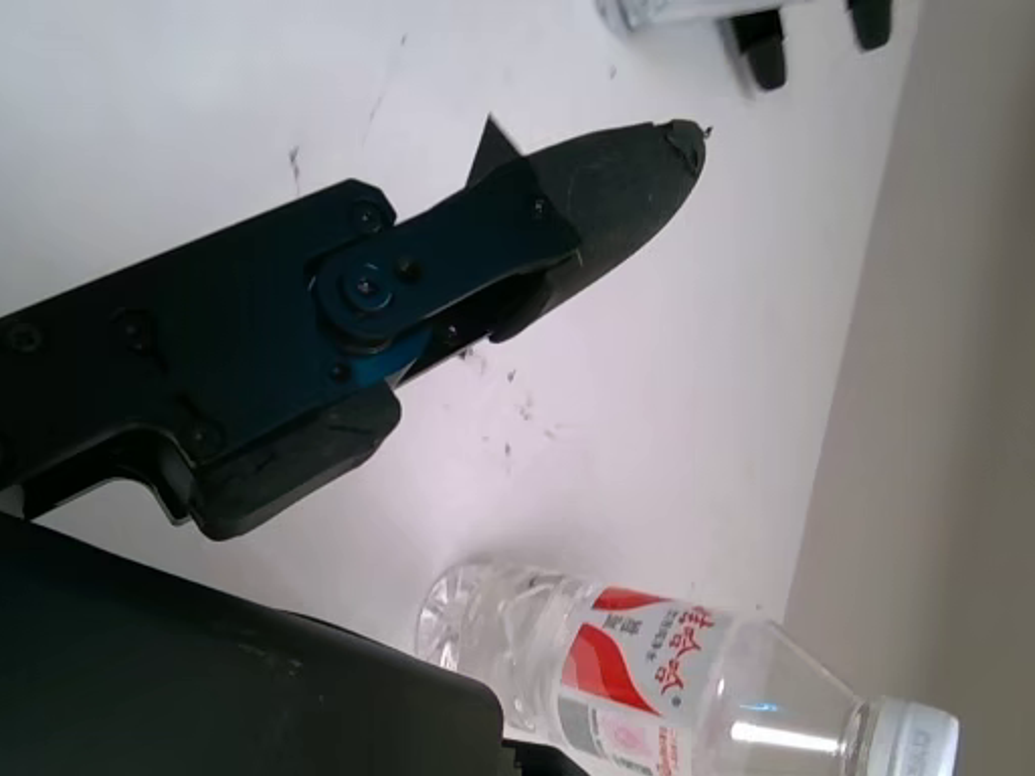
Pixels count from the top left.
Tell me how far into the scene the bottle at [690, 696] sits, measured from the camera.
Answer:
22.8 cm.
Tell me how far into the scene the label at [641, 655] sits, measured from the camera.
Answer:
24.1 cm.
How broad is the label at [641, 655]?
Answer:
4.3 cm.
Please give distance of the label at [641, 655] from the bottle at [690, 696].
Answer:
1.9 cm.
